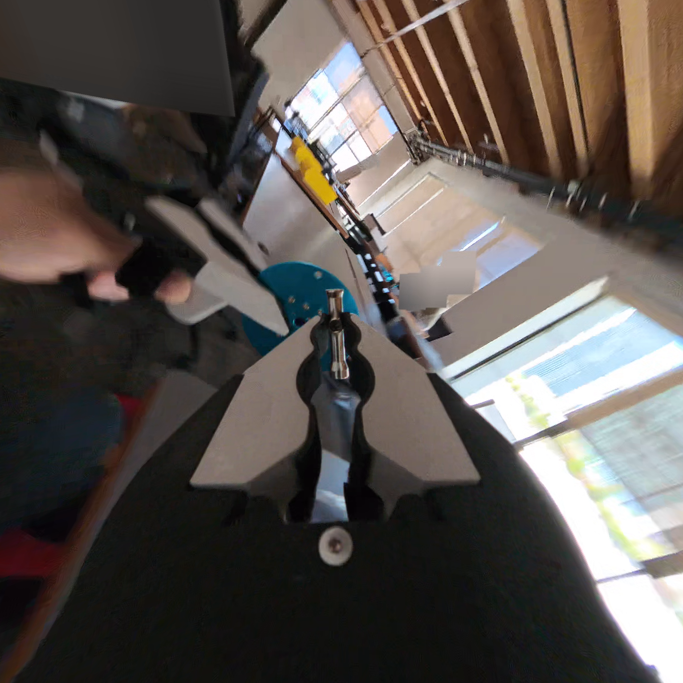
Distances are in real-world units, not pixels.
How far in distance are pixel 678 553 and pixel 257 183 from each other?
3877 mm

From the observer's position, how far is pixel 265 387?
90 millimetres

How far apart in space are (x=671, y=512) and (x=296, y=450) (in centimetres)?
386.9

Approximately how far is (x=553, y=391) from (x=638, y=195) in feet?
7.185

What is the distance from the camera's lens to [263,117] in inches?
149.31

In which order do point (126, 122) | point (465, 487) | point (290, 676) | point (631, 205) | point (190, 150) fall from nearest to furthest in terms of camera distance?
point (290, 676) → point (465, 487) → point (126, 122) → point (190, 150) → point (631, 205)

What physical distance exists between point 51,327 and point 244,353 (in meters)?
0.878

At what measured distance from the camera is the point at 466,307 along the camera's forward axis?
4485 mm

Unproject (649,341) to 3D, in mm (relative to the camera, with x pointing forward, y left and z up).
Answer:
(3106, -3263, -10)

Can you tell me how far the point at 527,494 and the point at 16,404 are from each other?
50.2cm

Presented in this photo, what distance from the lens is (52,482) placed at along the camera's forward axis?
36.6 centimetres

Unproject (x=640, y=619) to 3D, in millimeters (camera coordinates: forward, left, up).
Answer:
(2231, -2286, -2130)

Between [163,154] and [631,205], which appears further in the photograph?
[631,205]

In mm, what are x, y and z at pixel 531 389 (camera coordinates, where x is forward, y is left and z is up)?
(3629, -2361, -597)

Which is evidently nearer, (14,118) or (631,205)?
(14,118)

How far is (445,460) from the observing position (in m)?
0.068

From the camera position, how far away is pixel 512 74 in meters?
3.926

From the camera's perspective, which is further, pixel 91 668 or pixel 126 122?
pixel 126 122

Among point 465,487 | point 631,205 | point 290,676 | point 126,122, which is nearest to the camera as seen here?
point 290,676

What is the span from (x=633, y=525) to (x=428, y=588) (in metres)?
3.825

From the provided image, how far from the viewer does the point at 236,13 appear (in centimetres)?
101.6

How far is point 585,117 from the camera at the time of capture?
9.702 ft

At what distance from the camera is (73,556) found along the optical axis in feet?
0.690
